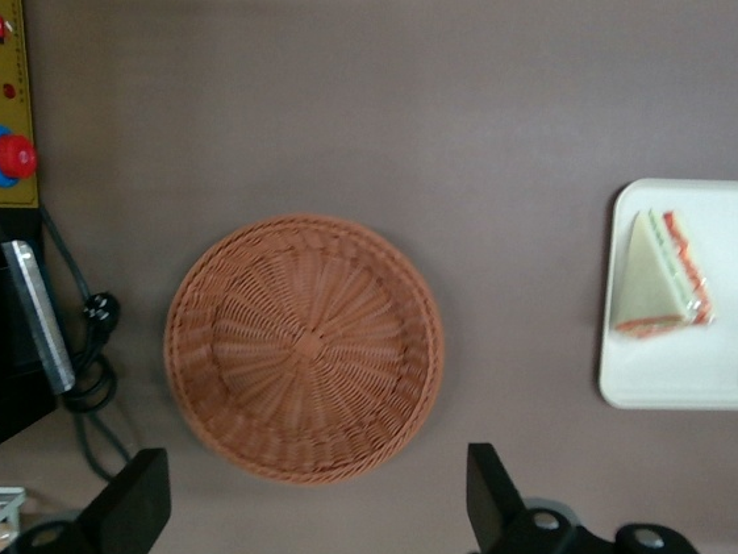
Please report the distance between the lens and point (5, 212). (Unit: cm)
It's about 50.8 cm away.

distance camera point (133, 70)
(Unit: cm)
I'd say 55.3 cm.

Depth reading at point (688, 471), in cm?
Approximately 61.2 cm.

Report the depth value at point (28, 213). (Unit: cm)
Roughly 53.9 cm.

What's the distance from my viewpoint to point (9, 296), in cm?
Estimated at 49.9 cm.

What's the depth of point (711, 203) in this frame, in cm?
The depth is 57.0 cm.

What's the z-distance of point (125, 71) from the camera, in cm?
The camera is 55.3 cm from point (125, 71).

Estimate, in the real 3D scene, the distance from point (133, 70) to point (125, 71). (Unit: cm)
Approximately 0.8 cm.

